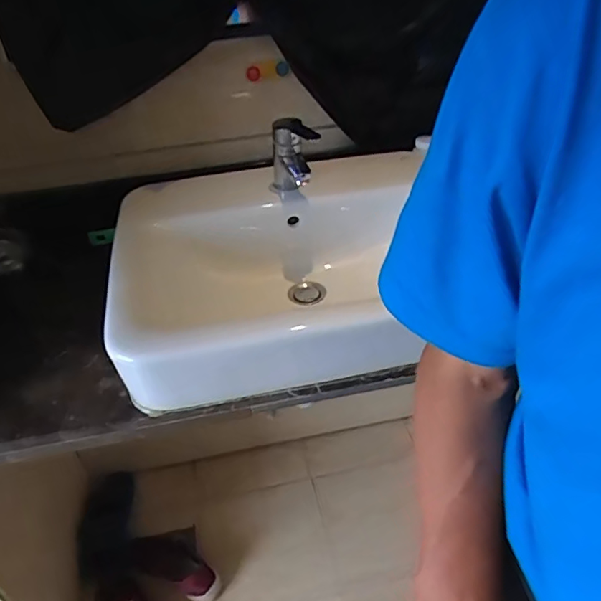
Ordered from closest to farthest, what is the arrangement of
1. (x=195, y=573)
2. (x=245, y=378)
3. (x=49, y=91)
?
(x=245, y=378)
(x=49, y=91)
(x=195, y=573)

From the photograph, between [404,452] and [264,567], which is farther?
[404,452]

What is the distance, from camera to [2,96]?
72.1 cm

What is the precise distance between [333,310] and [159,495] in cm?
95.0

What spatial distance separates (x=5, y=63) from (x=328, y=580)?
3.724ft

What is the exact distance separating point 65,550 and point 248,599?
0.398 m

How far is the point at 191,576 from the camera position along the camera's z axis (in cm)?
109.6

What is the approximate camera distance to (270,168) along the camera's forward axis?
0.862 m

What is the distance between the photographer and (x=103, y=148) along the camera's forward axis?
2.720 ft

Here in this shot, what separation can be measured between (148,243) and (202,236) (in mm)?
83

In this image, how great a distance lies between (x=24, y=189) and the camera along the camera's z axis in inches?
33.53

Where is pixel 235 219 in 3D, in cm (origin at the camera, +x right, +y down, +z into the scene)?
(-10.1, -12.5, 81.4)

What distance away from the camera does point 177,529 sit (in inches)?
49.39

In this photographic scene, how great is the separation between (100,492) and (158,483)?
0.140 m

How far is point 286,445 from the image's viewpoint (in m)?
1.448

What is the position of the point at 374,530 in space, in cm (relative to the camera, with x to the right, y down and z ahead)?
(17.5, 54.0, 123.4)

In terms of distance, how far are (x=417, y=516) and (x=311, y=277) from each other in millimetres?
716

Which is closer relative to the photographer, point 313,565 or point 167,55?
point 167,55

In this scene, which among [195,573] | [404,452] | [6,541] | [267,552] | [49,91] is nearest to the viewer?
[49,91]

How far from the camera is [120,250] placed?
733 mm

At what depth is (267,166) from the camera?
88.4 centimetres

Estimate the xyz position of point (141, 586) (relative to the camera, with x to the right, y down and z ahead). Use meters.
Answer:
(-0.337, 0.606, 1.113)

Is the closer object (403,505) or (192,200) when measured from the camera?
(192,200)
